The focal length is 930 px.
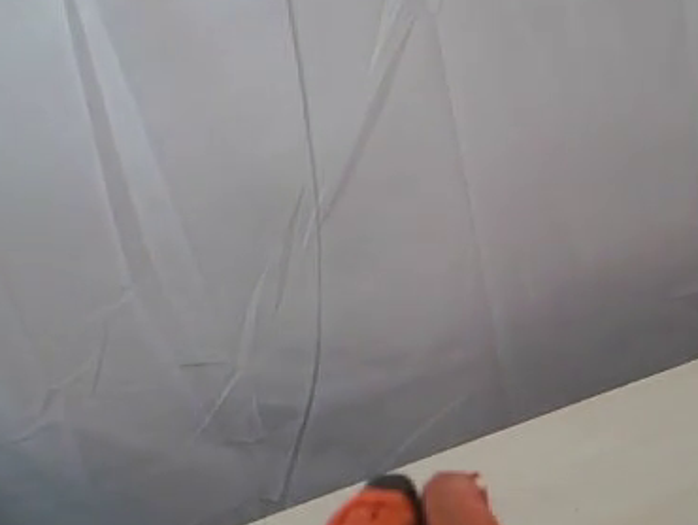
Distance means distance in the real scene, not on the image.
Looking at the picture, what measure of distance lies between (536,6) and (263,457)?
0.49 meters

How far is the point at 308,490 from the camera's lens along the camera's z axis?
0.92 meters

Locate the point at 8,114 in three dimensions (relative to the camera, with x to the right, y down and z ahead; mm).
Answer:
(-260, -113, 742)

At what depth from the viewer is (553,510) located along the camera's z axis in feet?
2.23

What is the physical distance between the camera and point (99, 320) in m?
0.82

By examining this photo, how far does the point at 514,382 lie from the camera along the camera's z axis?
3.128 feet

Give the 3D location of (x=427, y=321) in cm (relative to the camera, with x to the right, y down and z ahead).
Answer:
(7.7, 5.8, 90.6)

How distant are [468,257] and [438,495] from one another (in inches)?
31.16

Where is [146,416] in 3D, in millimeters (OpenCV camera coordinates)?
(-183, 140, 856)

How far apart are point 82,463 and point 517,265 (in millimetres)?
448

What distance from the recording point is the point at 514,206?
888 mm

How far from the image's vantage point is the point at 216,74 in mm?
773

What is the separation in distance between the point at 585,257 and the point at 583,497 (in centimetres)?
31.1

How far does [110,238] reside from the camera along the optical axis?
31.39 inches

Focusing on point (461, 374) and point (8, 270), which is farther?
point (461, 374)

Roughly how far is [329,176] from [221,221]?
0.10m

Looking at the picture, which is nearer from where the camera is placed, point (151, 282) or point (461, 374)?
point (151, 282)

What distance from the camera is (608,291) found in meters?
0.95

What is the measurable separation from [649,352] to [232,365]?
1.480 ft

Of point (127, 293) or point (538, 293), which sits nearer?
point (127, 293)

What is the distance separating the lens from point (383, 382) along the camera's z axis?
0.92 m
